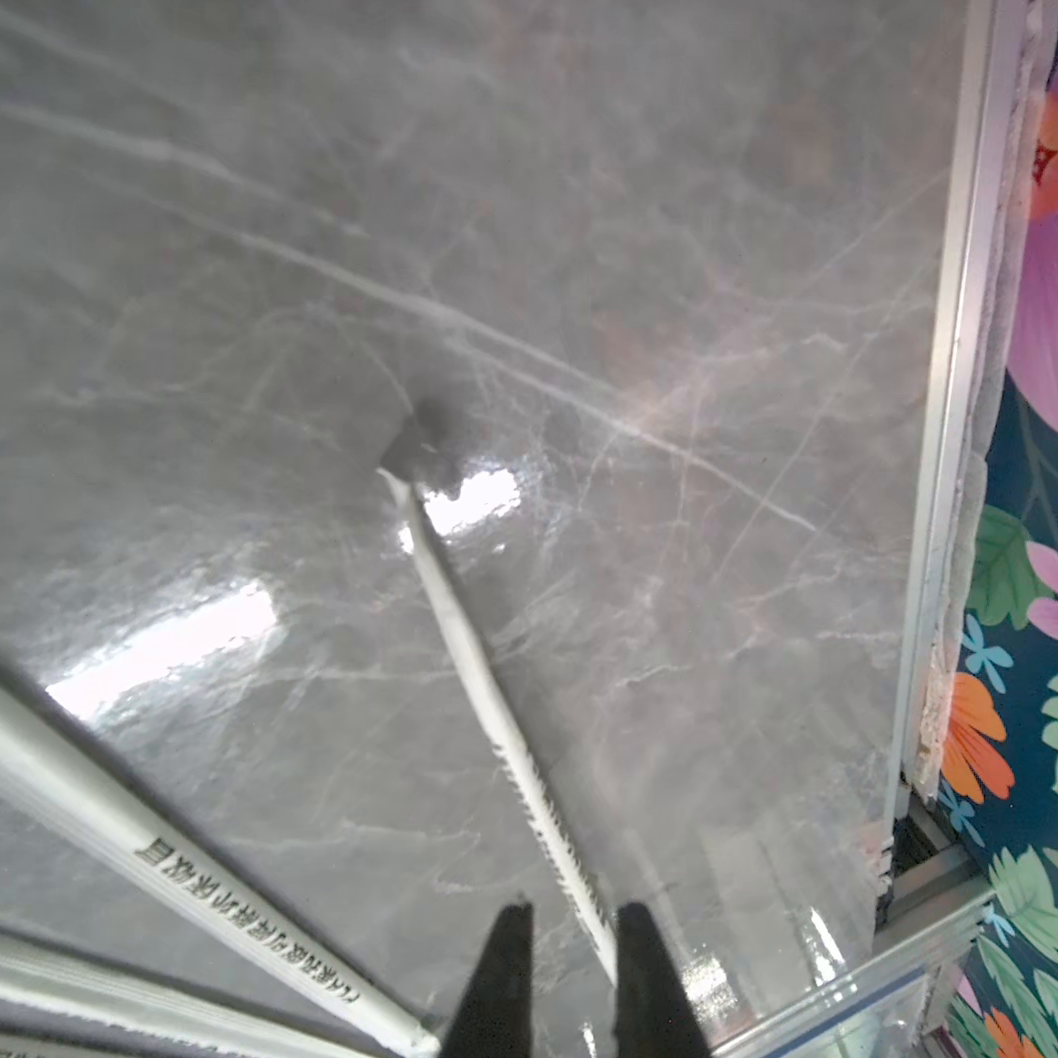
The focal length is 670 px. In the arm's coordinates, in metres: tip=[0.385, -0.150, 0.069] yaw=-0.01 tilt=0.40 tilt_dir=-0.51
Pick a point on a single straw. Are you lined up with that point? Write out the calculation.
Single straw: pixel (479, 682)
Going straight down, the gripper lands at: (468, 671)
Error right in the picture ≈ 0.002 m
Error up in the picture ≈ -0.003 m
Picture right, in the arm's axes = (cos(yaw), sin(yaw)) = (cos(-0.01), sin(-0.01)) = (1.000, -0.010)
Picture up, in the arm's axes = (-sin(yaw), cos(yaw)) = (0.010, 1.000)
Move = error right × picture right + error up × picture up = 0.002 × (1.000, -0.010) + (-0.003) × (0.010, 1.000) = (0.002, -0.003) m
Goal = tip + move = (0.385, -0.150) + (0.002, -0.003) = (0.387, -0.153) m
Length of the move = √(0.002² + (-0.003)²) = 0.004 m
Lined up (within 0.02 m)? 0.004 < 0.02, so yes
